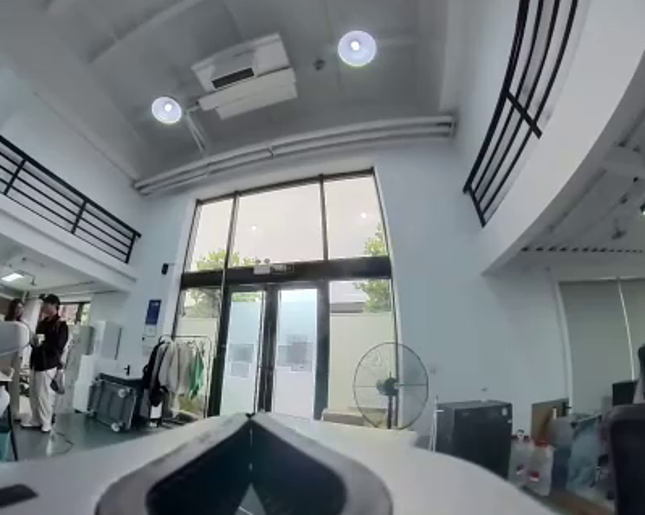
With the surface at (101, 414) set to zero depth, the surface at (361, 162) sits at 2.17 m.
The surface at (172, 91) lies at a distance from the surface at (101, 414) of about 5.97 m.
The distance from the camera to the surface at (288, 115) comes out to 4.66 m.
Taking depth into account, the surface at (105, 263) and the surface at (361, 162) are 4.79 m apart.
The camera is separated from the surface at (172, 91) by 3.73 m.
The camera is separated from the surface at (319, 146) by 4.13 m.
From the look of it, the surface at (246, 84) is 3.39 m from the camera.
